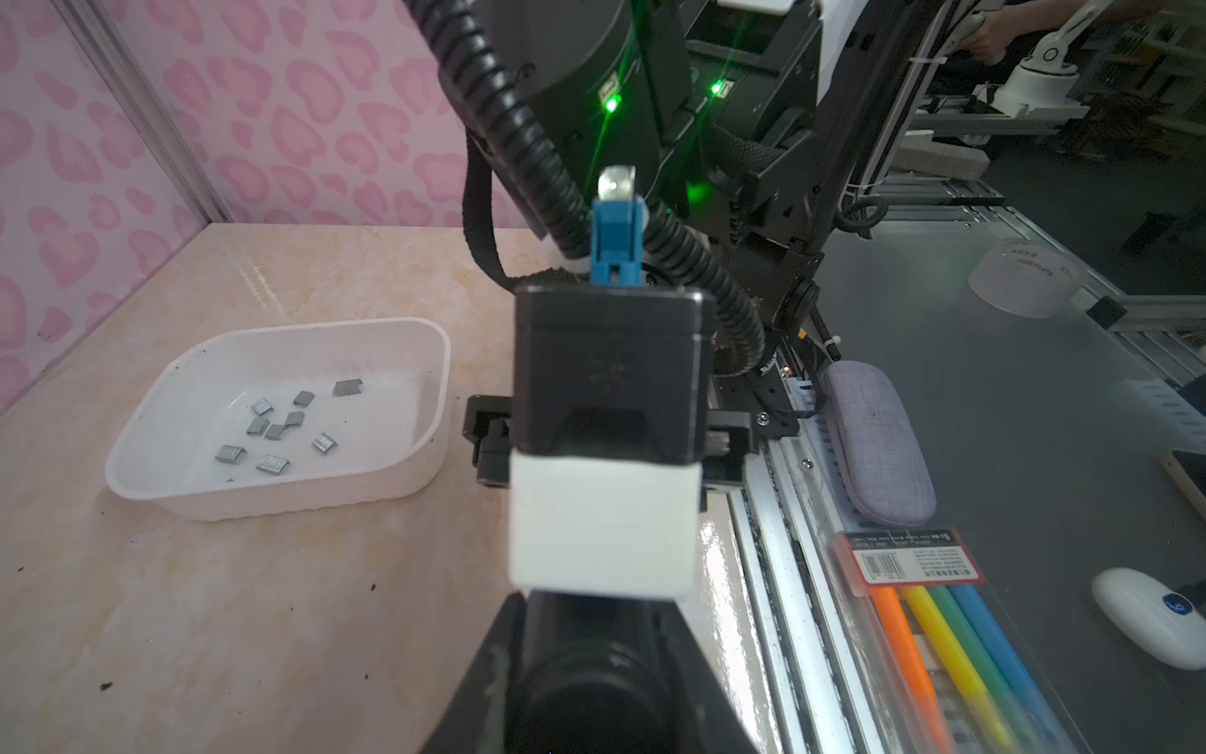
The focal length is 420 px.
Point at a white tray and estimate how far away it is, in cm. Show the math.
Position in the image: (387, 425)
Edges: (269, 328), (288, 511)
Size in the image = √((288 - 269)² + (511 - 328)²) = 184 px
Physical size ≈ 17.0 cm
Depth = focal length · physical size / size in the image = 420 · 17.0 / 184 = 38.8 cm
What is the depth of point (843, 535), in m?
0.33
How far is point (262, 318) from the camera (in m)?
0.51
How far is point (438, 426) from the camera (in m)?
0.34
